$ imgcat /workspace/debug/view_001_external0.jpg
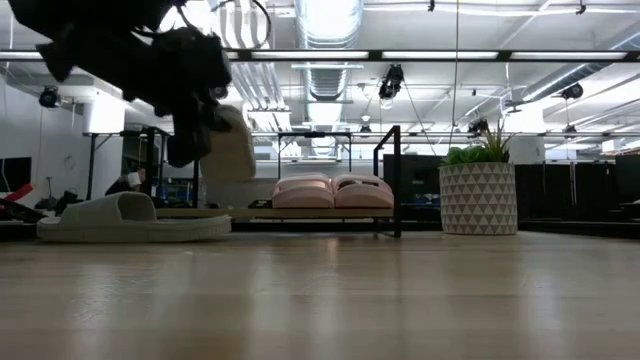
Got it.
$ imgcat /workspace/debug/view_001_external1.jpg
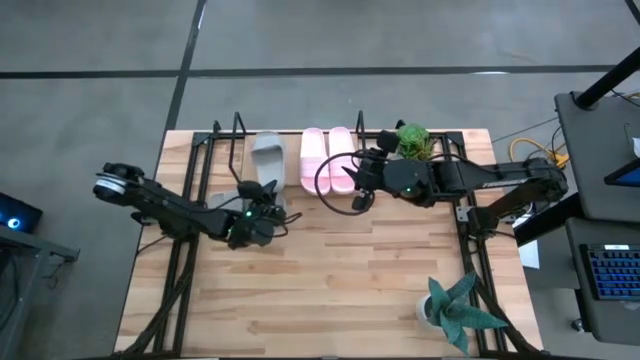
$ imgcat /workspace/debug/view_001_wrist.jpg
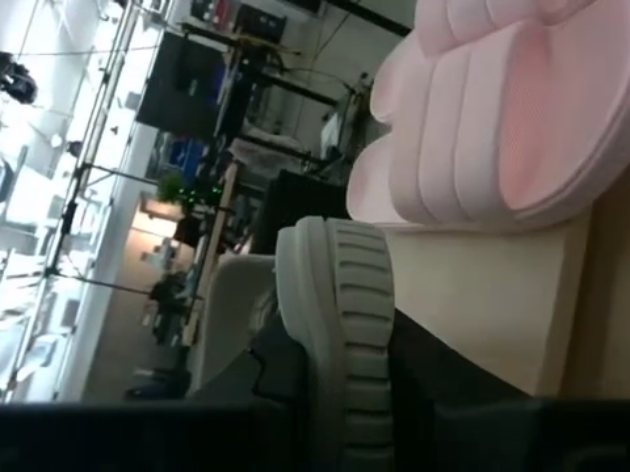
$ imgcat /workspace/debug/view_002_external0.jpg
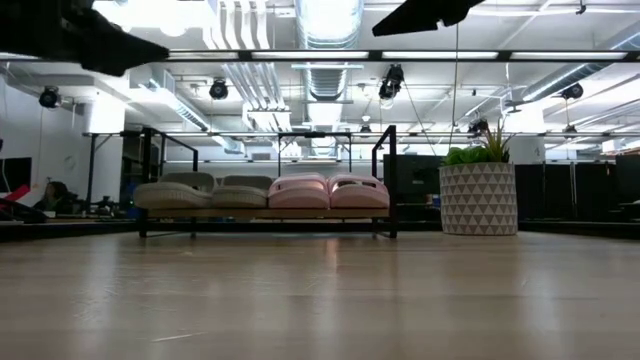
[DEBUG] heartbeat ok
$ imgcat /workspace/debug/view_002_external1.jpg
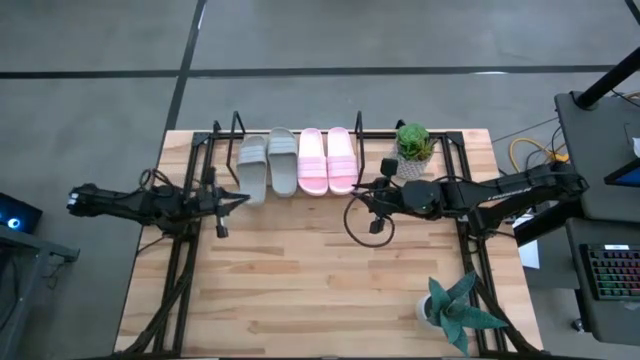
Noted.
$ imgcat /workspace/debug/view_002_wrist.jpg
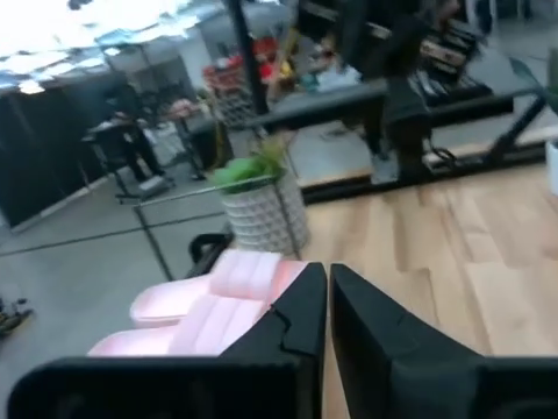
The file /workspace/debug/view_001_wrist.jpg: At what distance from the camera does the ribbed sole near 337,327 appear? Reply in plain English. Looks like 0.08 m.
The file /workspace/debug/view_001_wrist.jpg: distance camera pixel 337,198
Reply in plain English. Depth: 2.77 m.
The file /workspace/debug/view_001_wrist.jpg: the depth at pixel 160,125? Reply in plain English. The camera is 2.82 m from pixel 160,125.
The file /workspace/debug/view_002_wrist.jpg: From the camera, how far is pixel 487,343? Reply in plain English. It's 0.35 m away.
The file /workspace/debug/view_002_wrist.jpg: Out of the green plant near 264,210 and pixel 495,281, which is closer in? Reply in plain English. Pixel 495,281, it seems.
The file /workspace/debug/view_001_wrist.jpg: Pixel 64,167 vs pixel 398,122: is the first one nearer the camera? nope
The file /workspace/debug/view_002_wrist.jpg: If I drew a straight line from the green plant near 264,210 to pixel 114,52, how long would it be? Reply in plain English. That's roughly 4.54 m.
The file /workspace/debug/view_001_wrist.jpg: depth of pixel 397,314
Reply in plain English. That's 0.09 m.
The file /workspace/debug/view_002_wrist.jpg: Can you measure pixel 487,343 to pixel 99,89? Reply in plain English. My estimate is 4.98 m.
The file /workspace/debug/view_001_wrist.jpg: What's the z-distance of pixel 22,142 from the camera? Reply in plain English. Somewhere near 3.65 m.
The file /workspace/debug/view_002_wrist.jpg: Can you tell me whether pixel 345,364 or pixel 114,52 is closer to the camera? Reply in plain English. Closer: pixel 345,364
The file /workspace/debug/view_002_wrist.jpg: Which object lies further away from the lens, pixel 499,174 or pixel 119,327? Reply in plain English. It's pixel 119,327.
